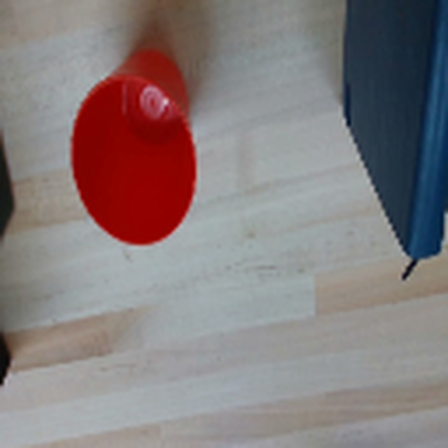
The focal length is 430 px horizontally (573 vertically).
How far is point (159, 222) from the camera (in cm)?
28.1
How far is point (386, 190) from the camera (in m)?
0.240
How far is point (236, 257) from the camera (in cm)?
38.4
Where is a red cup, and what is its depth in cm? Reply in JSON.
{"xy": [134, 159], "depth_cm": 32.2}
